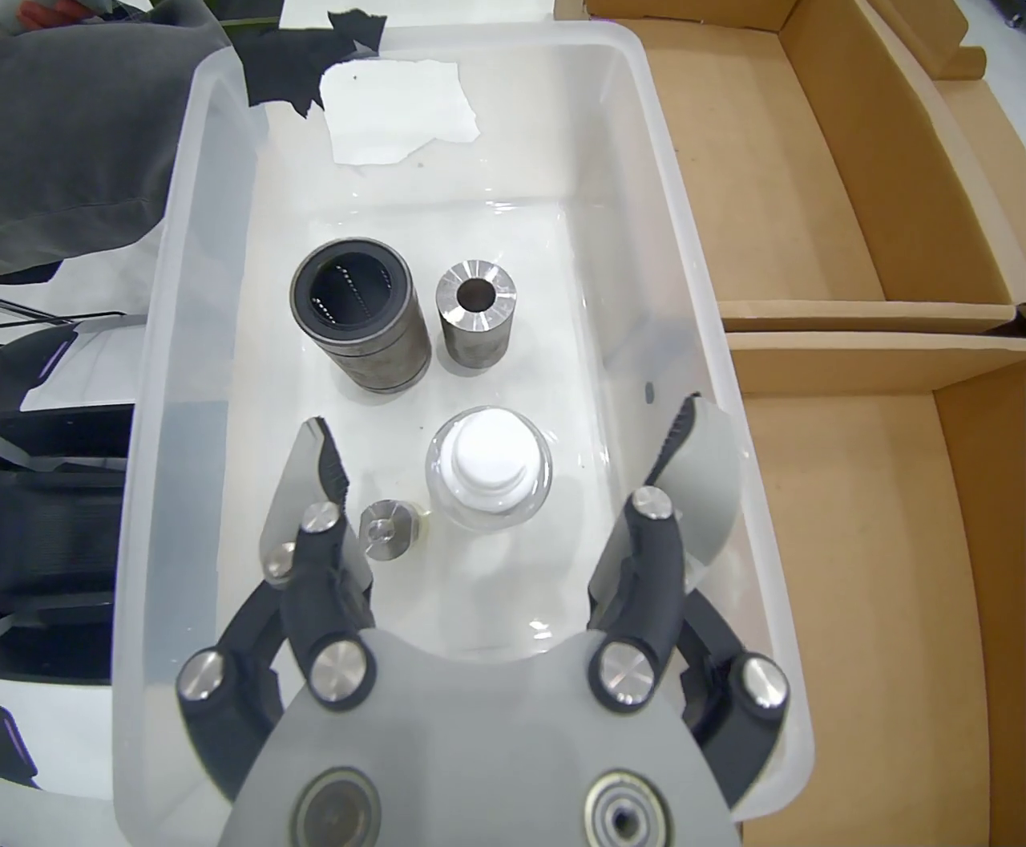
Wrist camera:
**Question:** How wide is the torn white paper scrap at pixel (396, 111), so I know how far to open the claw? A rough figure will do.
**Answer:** That'd be about 5 centimetres.

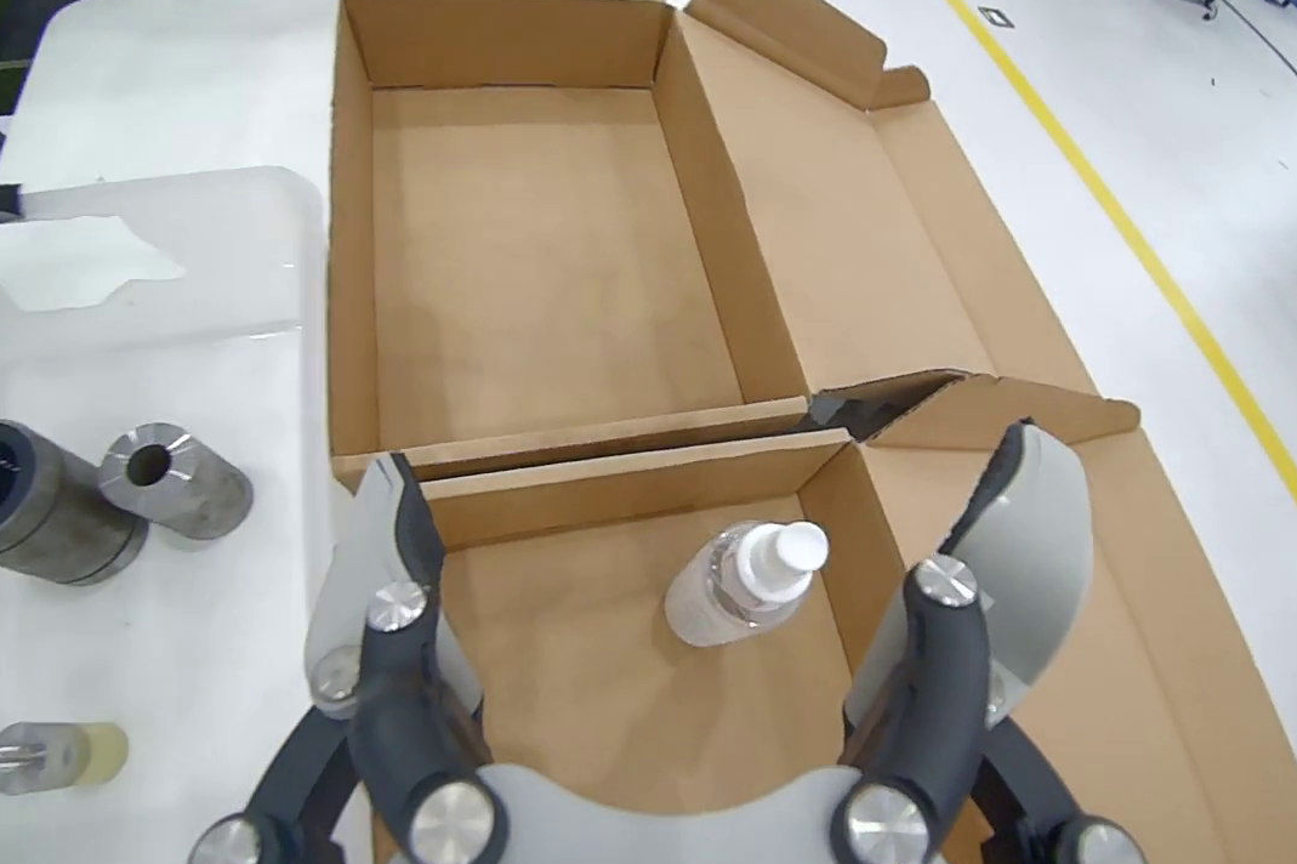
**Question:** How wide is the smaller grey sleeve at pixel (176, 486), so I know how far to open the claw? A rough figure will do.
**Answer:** That'd be about 4 centimetres.

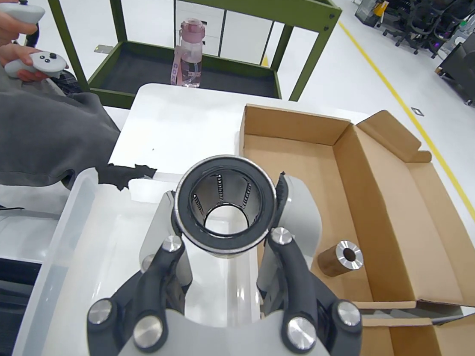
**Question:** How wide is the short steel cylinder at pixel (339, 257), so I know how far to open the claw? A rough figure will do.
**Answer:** That'd be about 4 centimetres.

